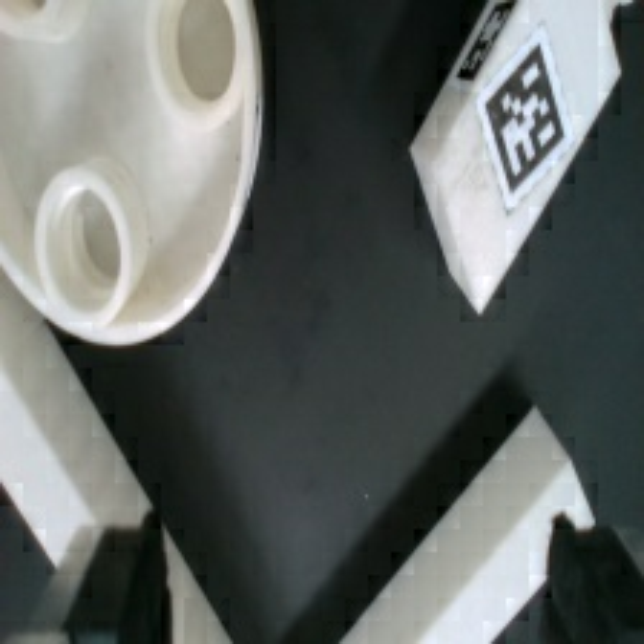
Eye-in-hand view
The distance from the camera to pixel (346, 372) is 201mm.
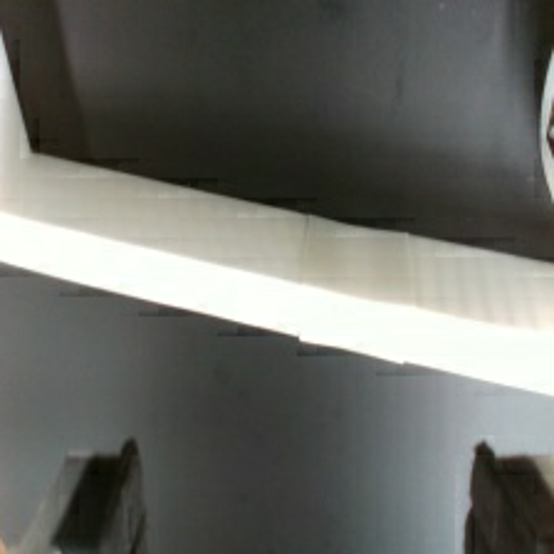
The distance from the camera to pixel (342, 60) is 170mm.
